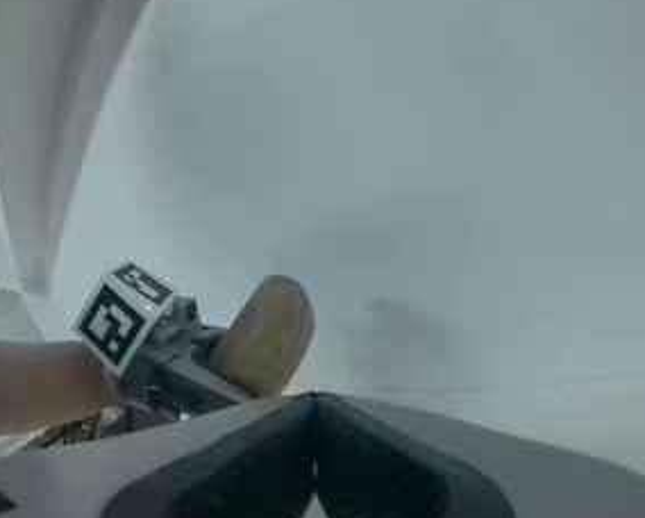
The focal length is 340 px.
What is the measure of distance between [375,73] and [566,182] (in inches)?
6.37

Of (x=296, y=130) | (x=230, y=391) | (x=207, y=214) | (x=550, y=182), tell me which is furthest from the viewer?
(x=207, y=214)

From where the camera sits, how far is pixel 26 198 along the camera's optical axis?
1.077 metres

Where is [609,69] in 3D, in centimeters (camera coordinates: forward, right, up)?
(15.2, 17.4, 11.0)

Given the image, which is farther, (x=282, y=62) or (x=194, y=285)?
(x=194, y=285)

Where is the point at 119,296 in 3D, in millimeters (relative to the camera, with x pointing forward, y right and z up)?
(254, -165, -32)

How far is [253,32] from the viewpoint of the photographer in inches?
11.63

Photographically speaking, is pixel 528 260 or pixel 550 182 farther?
pixel 528 260

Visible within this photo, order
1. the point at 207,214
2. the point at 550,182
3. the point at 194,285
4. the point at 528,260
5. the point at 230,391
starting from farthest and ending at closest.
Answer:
1. the point at 194,285
2. the point at 207,214
3. the point at 230,391
4. the point at 528,260
5. the point at 550,182

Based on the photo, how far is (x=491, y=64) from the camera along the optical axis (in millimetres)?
194

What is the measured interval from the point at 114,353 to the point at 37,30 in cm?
65.8

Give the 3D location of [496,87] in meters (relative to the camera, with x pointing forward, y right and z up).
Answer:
(0.199, 0.118, 0.114)

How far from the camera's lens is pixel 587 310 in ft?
0.725

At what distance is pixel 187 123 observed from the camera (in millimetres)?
418

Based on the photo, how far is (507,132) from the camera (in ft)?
0.684

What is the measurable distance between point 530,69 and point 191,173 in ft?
1.384

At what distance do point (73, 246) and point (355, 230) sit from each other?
1275 millimetres

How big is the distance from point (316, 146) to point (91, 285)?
125.2cm

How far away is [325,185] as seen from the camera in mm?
324

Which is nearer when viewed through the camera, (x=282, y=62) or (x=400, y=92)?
(x=400, y=92)

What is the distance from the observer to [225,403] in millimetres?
263

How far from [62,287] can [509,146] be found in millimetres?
2338

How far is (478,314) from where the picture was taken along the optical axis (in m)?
0.282
